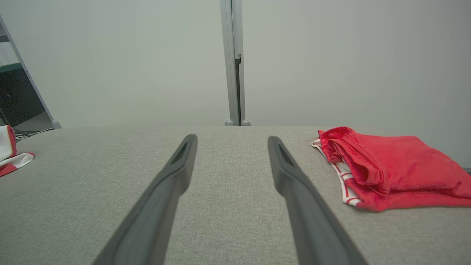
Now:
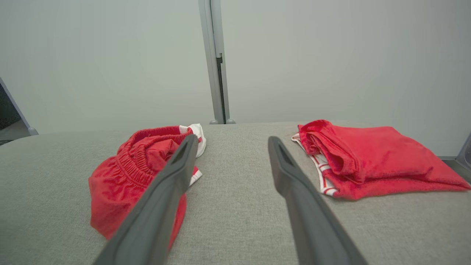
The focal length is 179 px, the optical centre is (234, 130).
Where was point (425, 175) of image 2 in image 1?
[452, 189]
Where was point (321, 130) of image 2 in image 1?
[343, 137]
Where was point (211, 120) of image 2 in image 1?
[226, 121]
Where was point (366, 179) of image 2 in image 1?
[391, 191]
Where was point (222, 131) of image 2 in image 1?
[240, 133]
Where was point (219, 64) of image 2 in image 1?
[238, 65]
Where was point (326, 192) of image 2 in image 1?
[349, 202]
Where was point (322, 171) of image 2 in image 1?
[344, 180]
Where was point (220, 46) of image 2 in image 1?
[239, 47]
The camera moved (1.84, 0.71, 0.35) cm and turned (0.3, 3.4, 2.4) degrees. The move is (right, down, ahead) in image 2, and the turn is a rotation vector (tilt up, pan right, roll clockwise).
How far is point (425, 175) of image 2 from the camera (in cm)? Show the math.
In image 1: (452, 189)
Lens distortion: too large to triangulate
Estimated depth ≈ 23.2 cm
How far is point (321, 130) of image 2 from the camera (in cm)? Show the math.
In image 1: (343, 137)
Lens distortion: small
With the camera's turn undone = (343, 137) rotated by (-0.3, -3.4, -2.4) degrees = (329, 133)
Parallax in x = 329 − 321 = 8 px, too small to triangulate
Estimated depth ≈ 32.2 cm
